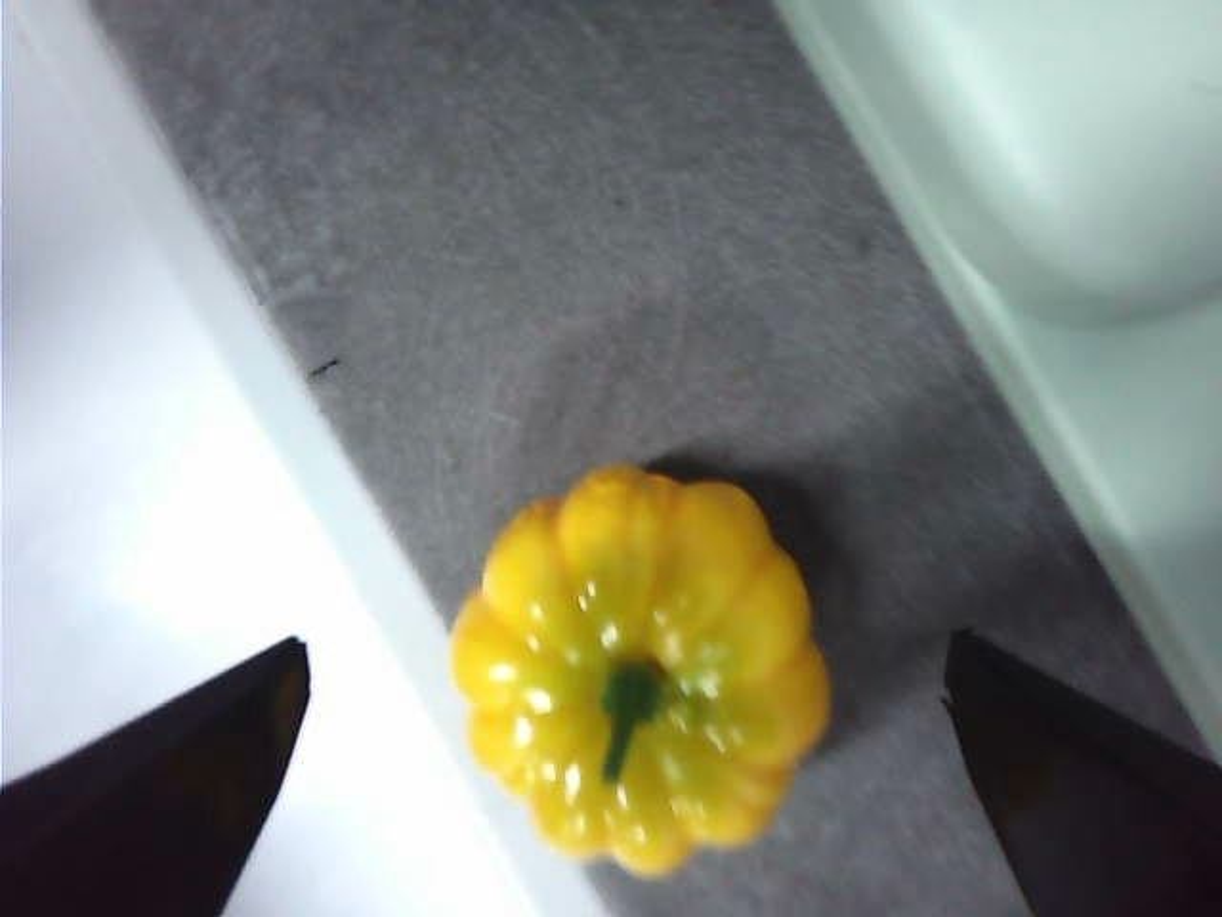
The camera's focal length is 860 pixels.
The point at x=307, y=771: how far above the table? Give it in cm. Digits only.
0.0
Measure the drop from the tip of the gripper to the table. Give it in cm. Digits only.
9.5
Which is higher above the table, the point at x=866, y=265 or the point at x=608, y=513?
point at x=608, y=513
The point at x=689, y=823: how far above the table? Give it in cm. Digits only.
5.1
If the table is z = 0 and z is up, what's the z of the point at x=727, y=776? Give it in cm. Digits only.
5.0
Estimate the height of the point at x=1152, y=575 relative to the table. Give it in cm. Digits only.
5.4
